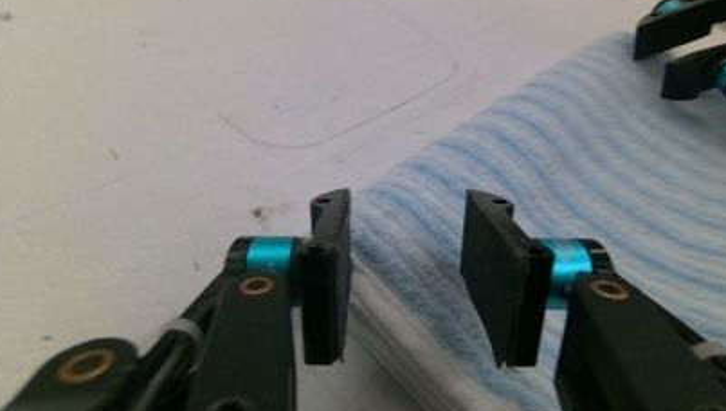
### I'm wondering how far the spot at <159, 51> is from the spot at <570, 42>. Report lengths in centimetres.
approx. 28 centimetres

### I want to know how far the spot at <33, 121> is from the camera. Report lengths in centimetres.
approx. 14 centimetres

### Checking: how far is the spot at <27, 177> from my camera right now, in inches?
approx. 5 inches

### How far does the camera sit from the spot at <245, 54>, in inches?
approx. 8 inches

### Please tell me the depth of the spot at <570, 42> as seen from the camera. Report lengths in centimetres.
approx. 29 centimetres

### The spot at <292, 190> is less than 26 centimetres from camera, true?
yes

